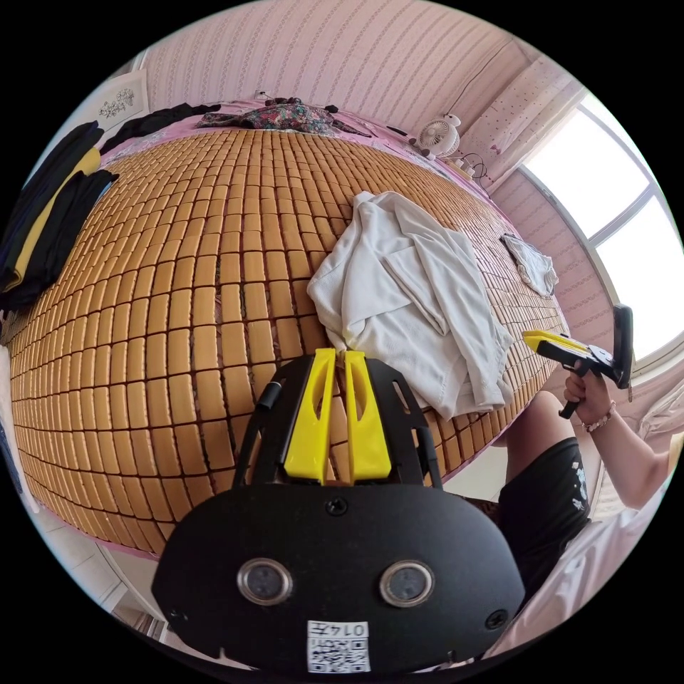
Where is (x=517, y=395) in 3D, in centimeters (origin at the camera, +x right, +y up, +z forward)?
(34.0, -9.0, 30.2)

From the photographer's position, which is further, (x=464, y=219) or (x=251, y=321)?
(x=464, y=219)

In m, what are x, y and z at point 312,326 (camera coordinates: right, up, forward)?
(-0.034, 0.023, 0.207)

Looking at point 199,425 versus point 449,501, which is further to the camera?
point 199,425

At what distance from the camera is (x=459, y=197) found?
624 mm

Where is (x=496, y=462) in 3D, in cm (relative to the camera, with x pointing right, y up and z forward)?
(100.5, -74.5, 97.2)

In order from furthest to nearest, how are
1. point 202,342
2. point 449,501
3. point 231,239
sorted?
point 231,239, point 202,342, point 449,501

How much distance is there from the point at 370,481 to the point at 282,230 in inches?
11.48

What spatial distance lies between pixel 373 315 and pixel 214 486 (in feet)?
0.74

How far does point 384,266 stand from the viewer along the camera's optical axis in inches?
9.68

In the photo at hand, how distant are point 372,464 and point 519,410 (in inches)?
16.43

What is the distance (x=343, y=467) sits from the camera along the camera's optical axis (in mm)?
169

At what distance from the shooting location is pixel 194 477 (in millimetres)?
120

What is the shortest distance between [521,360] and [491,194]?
2105 mm

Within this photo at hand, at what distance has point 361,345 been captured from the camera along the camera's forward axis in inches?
8.07

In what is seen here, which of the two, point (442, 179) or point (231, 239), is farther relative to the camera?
point (442, 179)

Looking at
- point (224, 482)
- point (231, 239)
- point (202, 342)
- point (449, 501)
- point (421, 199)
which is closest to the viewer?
point (449, 501)

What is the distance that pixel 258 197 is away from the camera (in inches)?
9.92

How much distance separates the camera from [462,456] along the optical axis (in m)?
0.22

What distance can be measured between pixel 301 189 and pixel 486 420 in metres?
0.50

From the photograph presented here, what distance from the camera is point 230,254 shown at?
19.9 cm

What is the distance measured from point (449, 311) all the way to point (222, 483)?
307mm

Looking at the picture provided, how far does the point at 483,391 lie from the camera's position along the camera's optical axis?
0.712ft
